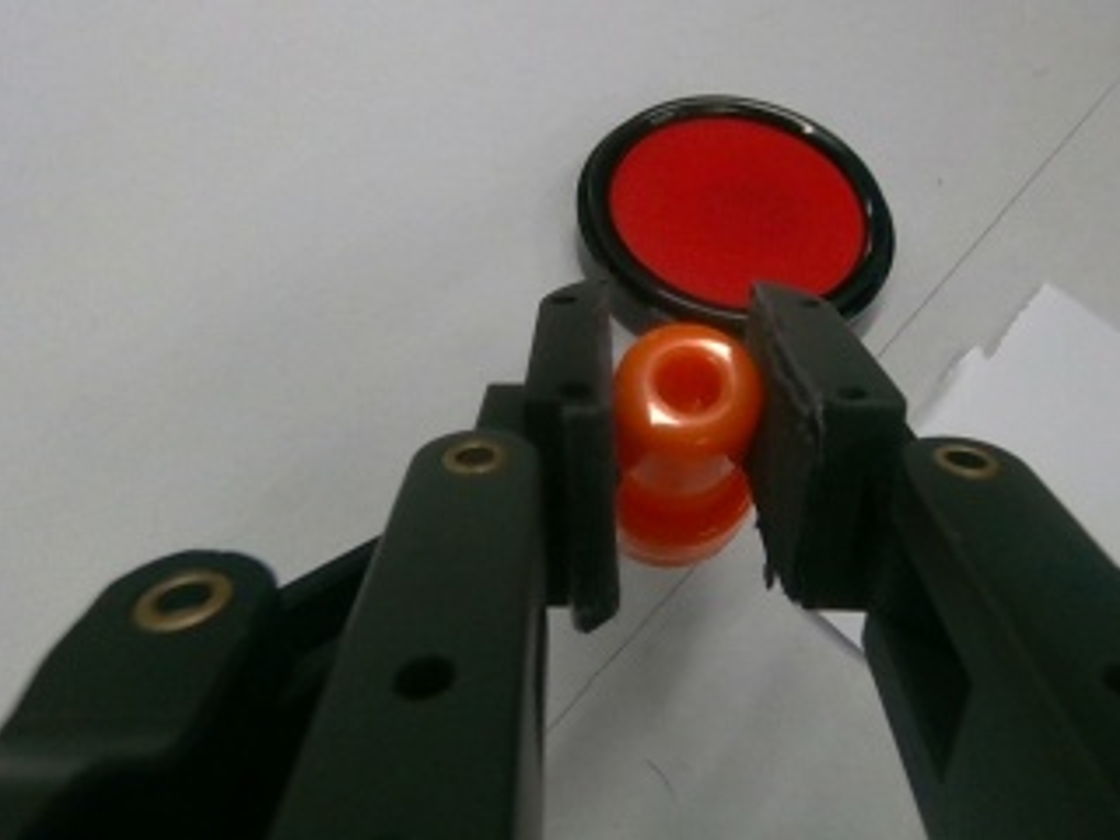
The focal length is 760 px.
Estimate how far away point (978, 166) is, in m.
0.19
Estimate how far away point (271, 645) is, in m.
0.06
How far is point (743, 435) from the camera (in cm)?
10.0
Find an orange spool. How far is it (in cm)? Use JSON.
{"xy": [684, 376], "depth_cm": 10.4}
